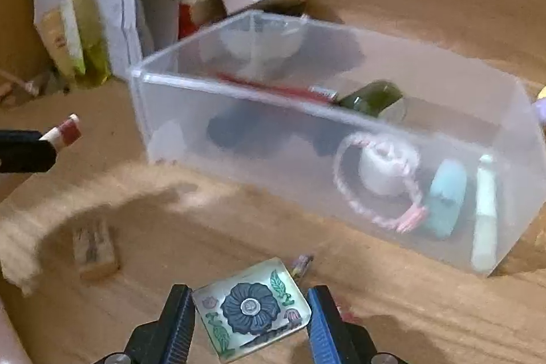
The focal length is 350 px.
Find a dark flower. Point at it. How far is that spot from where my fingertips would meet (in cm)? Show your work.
Where the fingertips would meet: pixel (250, 307), depth ~ 12.9 cm
Dark flower: pixel (251, 308), depth ~ 11.4 cm
Forward = object depth - fingertip depth = 11.4 - 12.9 = -1.5 cm
Right of the fingertips ~ 0.0 cm
Down from the fingertips ~ -0.4 cm
Distance = sqrt(forward**2 + right**2 + down**2) = sqrt((-1.5)**2 + 0.0**2 + (-0.4)**2) = 1.6 cm
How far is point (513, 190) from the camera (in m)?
0.130
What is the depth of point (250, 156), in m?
0.211
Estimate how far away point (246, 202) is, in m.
0.227
